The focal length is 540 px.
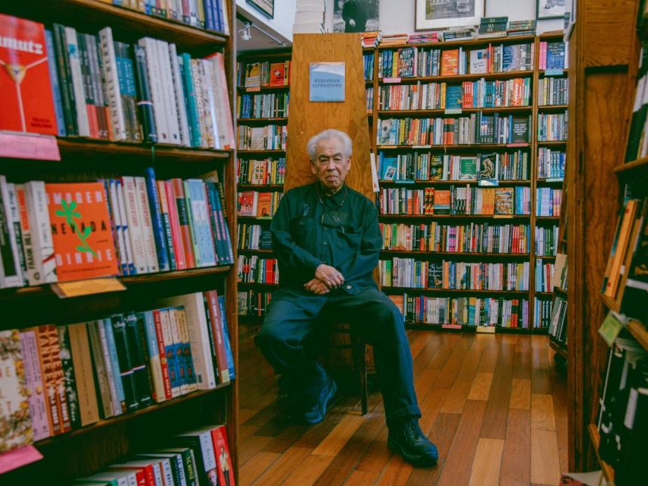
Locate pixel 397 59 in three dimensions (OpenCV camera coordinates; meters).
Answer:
(0.63, -1.58, 4.61)

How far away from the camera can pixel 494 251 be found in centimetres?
437

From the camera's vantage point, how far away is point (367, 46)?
15.1ft

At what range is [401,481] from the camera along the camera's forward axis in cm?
187

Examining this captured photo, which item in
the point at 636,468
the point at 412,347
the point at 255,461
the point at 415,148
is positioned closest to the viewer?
the point at 636,468

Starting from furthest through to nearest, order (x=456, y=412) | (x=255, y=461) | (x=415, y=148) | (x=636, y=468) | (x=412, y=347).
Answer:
1. (x=415, y=148)
2. (x=412, y=347)
3. (x=456, y=412)
4. (x=255, y=461)
5. (x=636, y=468)

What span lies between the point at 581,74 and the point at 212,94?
1.09 m

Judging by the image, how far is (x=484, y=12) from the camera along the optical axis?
476 centimetres

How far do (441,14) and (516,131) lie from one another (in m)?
1.41

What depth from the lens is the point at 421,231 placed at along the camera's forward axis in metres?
4.54

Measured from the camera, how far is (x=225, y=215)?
1.71m

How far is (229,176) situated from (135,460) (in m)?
0.90

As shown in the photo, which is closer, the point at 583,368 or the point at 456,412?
the point at 583,368

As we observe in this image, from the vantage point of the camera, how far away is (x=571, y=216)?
1686 millimetres

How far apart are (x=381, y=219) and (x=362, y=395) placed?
7.71 feet

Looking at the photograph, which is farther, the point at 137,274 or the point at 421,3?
the point at 421,3

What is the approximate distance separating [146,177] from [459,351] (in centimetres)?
278

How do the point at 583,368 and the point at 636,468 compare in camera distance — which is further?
the point at 583,368

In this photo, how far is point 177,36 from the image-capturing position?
5.24 ft

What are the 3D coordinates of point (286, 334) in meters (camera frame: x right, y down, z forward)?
(-0.16, 0.39, 2.27)

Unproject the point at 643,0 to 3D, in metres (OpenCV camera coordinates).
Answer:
(0.78, -0.59, 1.31)

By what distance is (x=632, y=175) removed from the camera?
1.44m

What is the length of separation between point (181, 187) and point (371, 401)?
5.44 feet
